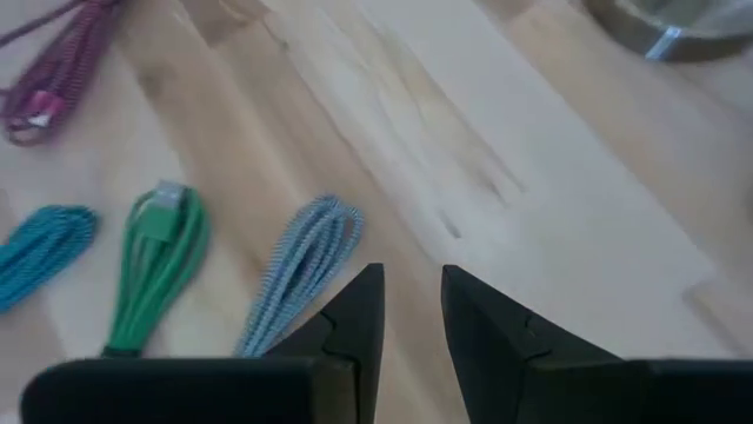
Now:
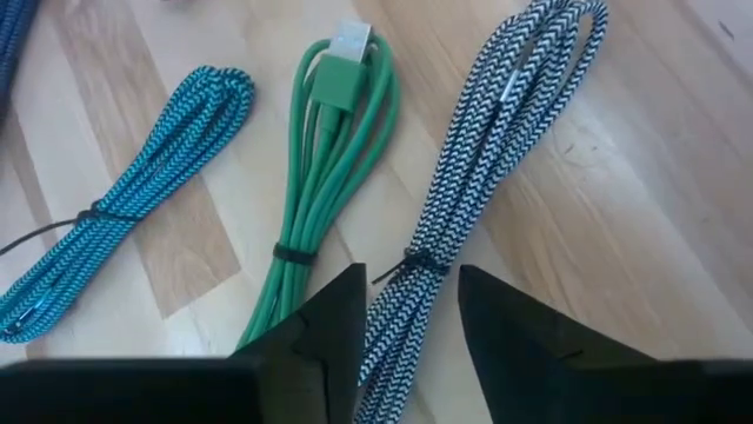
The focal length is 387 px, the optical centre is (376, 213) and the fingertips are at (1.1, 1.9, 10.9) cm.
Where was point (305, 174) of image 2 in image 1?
[131, 290]
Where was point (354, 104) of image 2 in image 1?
[172, 237]
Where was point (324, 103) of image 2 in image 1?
[149, 237]
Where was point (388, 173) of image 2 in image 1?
[199, 287]
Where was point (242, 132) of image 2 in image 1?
[84, 254]
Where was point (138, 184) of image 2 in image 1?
out of view
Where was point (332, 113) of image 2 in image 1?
[155, 244]
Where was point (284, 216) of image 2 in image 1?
[112, 323]
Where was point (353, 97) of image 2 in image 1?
[171, 232]
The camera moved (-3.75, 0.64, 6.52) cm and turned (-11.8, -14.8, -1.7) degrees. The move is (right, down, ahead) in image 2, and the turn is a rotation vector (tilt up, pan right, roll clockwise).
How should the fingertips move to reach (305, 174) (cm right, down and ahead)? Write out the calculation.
Same point in image 1: (131, 290)
Lens distortion: small
Without the rotation = (131, 290) rotated by (11.8, 14.8, 1.7) degrees = (256, 200)
Parallax in x = 256 - 305 = -49 px
Pixels from centre = 256 - 376 = -120 px
Depth = (focal length × move right - pixels from centre × move ahead) / parallax = (387 × (-3.75) - (-120) × 6.52) / (-49) = (-1451.25 - (-782.4)) / (-49) = -668.85 / (-49) = 13.7 cm
Right of the camera = (x - centre x) × depth / focal length = (305 - 376) × 13.7 / 387 = -2.5 cm
Down from the camera = (y - centre y) × depth / focal length = (174 - 213) × 13.7 / 387 = -1.4 cm
From the fingertips = (right, down, depth) - fingertips = (-2.5, -1.4, 13.7) - (1.1, 1.9, 10.9) = (-3.6, -3.3, 2.8) cm
If I closed now, would that point be between the fingertips? no
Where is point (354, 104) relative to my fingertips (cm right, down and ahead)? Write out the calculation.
Same point in image 1: (172, 237)
Lens distortion: small
Without the rotation = (172, 237) rotated by (11.8, 14.8, 1.7) degrees = (286, 154)
Parallax in x = 286 - 354 = -68 px
Pixels from centre = 286 - 376 = -90 px
Depth = (focal length × move right - pixels from centre × move ahead) / parallax = (387 × (-3.75) - (-90) × 6.52) / (-68) = (-1451.25 - (-586.8)) / (-68) = -864.45 / (-68) = 12.7 cm
Right of the camera = (x - centre x) × depth / focal length = (354 - 376) × 12.7 / 387 = -0.7 cm
Down from the camera = (y - centre y) × depth / focal length = (104 - 213) × 12.7 / 387 = -3.6 cm
From the fingertips = (right, down, depth) - fingertips = (-0.7, -3.6, 12.7) - (1.1, 1.9, 10.9) = (-1.8, -5.5, 1.8) cm
If I closed now, would that point be between the fingertips? no
